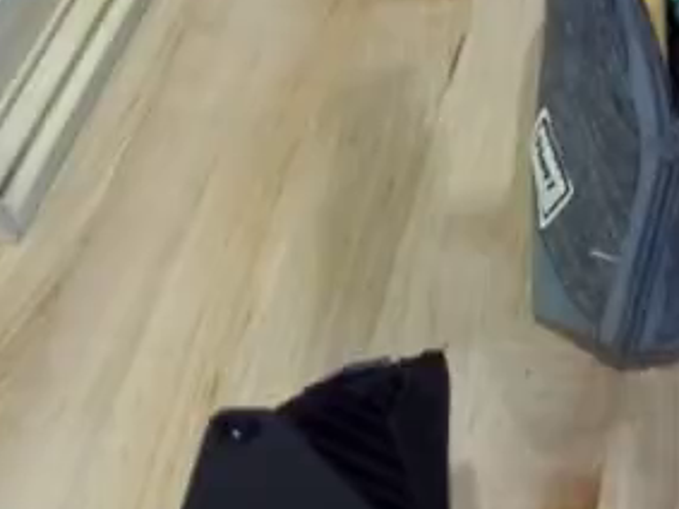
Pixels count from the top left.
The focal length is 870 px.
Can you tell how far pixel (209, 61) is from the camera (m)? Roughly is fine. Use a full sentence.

Pixel (209, 61) is at a depth of 0.42 m.

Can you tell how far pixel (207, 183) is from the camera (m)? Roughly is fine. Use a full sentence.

Pixel (207, 183) is at a depth of 0.38 m.

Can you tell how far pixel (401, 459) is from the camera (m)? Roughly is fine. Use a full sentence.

Pixel (401, 459) is at a depth of 0.15 m.

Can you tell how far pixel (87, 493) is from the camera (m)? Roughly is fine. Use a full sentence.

Pixel (87, 493) is at a depth of 0.32 m.

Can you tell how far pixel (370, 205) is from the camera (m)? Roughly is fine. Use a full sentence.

Pixel (370, 205) is at a depth of 0.36 m.

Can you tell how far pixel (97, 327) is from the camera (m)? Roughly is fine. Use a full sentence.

Pixel (97, 327) is at a depth of 0.36 m.

